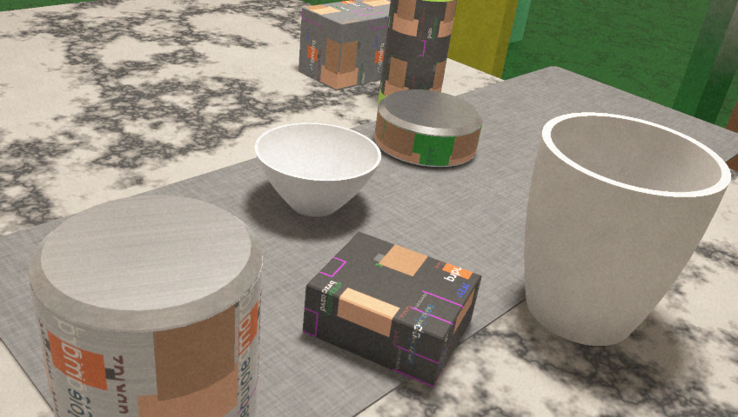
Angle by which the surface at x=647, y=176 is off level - 86 deg
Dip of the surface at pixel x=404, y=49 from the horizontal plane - 90 deg
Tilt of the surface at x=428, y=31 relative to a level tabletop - 90 deg
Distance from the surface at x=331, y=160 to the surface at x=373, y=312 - 17.8 centimeters
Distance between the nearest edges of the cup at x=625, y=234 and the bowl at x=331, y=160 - 10.2 centimeters
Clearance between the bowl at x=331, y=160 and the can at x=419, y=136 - 5.5 centimeters
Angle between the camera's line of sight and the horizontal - 31 deg
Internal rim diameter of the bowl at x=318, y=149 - 7.9 centimeters
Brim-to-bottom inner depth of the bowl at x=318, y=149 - 3.6 centimeters
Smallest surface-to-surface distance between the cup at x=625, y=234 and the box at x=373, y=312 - 3.0 centimeters
